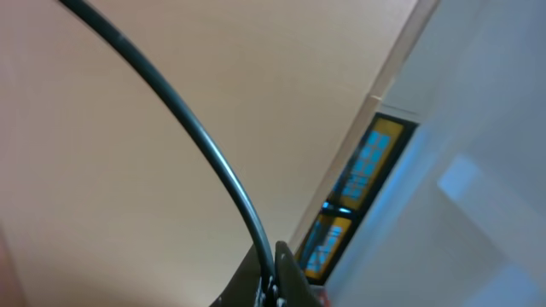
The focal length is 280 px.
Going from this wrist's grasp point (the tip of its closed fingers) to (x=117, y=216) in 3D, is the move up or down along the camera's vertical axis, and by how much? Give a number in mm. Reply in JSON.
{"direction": "down", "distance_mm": 120}

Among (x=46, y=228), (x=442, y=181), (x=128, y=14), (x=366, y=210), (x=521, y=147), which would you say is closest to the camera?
(x=128, y=14)

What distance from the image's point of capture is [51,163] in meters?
0.588

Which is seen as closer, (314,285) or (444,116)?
(444,116)

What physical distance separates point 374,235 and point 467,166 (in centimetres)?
113.0

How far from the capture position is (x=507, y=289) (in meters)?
1.364

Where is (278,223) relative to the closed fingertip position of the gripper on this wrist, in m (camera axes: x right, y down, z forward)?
(0.014, 0.150, 0.639)

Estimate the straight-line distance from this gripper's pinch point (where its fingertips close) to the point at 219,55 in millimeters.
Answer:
462

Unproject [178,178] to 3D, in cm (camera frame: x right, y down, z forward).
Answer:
(-21.7, 5.5, 63.1)

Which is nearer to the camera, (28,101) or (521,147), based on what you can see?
(28,101)

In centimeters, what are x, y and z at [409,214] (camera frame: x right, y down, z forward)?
(104.5, 46.1, 211.1)

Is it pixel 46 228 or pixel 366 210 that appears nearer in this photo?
pixel 46 228

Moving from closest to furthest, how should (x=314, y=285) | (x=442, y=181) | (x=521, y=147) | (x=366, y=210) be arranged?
(x=521, y=147) < (x=442, y=181) < (x=366, y=210) < (x=314, y=285)

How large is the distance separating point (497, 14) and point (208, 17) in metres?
1.831

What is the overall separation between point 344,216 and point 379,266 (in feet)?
2.207

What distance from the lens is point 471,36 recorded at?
1.698 m

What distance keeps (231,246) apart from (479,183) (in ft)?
4.944

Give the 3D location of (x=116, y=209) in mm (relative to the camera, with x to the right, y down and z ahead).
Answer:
(-383, 134, 669)

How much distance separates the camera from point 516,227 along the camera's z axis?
1337 millimetres

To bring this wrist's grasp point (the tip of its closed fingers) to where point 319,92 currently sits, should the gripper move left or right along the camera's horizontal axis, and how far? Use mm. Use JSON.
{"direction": "right", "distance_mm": 91}

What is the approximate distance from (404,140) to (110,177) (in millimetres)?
2203

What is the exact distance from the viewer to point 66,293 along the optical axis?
0.834 m

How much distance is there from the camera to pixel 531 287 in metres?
1.254

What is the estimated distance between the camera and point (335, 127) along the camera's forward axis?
23.21 inches

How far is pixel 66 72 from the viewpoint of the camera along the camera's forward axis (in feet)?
1.601

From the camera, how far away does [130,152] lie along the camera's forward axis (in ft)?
1.919

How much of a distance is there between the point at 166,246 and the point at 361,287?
2.416 meters
